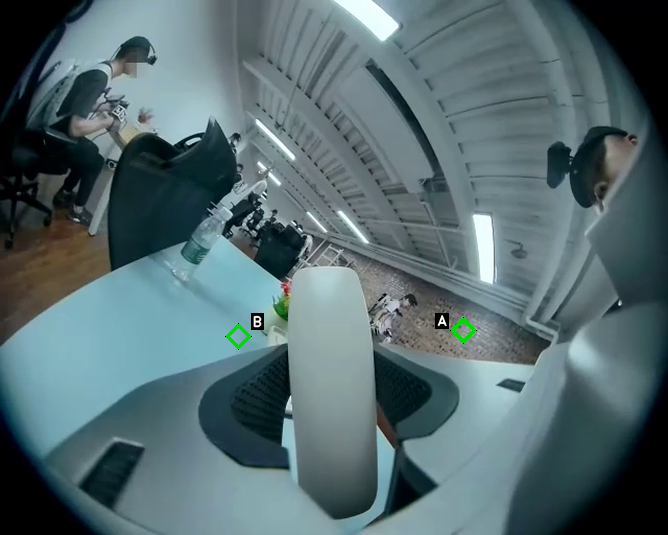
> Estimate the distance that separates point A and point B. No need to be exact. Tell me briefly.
Best guess: 3.28 m.
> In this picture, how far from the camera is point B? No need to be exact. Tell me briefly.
It's about 0.35 m away.
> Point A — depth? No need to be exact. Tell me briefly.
2.20 m from the camera.
